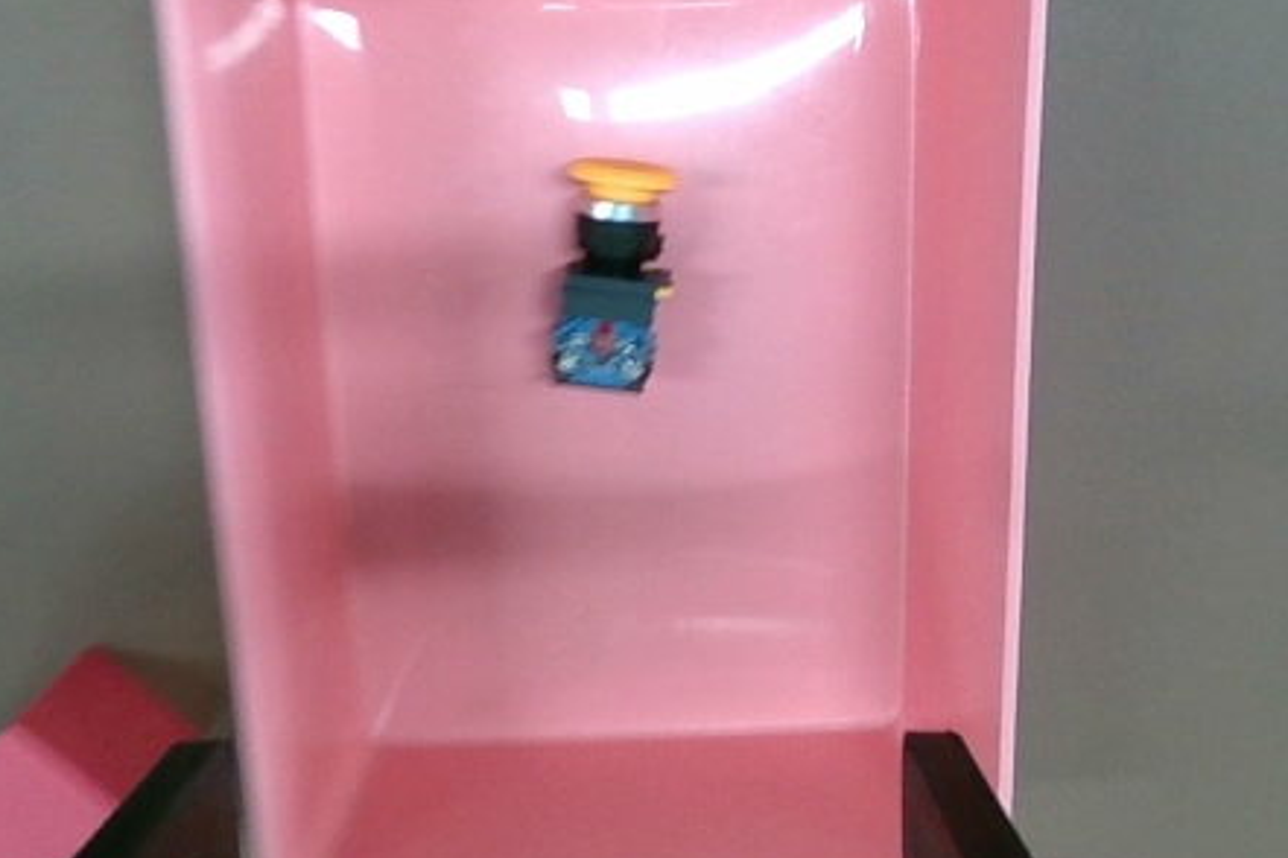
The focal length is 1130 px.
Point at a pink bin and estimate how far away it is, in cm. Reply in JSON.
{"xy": [588, 658], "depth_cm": 44.8}
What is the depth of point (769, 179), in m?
0.41
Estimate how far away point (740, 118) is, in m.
0.41
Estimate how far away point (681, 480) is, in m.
0.43
